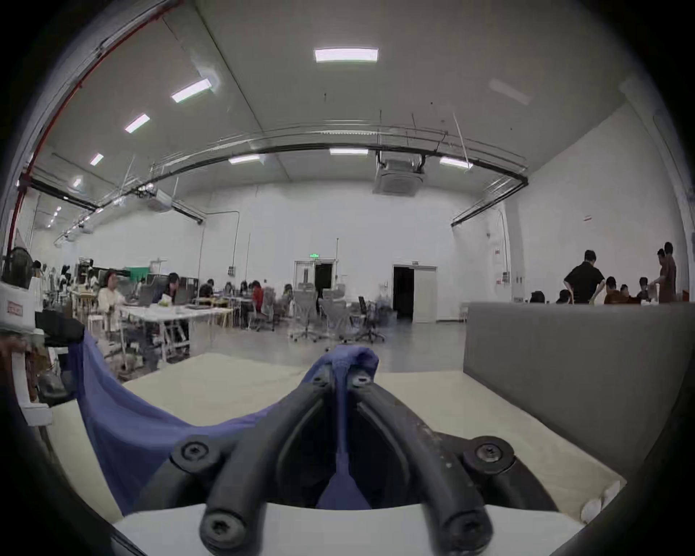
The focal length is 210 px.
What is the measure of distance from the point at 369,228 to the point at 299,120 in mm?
4382

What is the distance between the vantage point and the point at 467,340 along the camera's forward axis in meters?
1.26

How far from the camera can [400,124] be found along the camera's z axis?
13.745 ft

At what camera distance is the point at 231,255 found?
730.0 centimetres

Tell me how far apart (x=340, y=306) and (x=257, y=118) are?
511.7 centimetres

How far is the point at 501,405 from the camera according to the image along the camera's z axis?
27.22 inches

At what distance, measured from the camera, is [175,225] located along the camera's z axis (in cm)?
736.1

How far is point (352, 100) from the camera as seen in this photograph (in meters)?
3.55

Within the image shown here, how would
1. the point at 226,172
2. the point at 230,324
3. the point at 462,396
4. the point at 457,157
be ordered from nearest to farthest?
the point at 462,396 → the point at 457,157 → the point at 230,324 → the point at 226,172

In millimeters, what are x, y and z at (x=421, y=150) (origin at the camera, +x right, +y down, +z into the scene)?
(1395, -2428, 3234)

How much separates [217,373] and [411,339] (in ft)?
14.21

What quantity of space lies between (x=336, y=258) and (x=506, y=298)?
6403mm

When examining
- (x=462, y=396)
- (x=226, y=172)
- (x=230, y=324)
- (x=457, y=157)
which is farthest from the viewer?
(x=226, y=172)

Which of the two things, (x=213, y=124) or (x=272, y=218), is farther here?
(x=272, y=218)

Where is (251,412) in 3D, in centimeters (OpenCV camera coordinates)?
(-42.0, 58.4, 70.9)

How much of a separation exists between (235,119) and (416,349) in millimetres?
6867

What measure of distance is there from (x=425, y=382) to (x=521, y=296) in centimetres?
734.2

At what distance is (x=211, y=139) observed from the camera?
4.17 metres

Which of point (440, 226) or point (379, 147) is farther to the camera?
point (440, 226)

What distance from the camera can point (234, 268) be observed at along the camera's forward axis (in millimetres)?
7252

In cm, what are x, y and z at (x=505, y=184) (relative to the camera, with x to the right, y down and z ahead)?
(584.3, -347.2, 560.9)

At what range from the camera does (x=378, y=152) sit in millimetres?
3548

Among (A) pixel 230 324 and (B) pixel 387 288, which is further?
(B) pixel 387 288
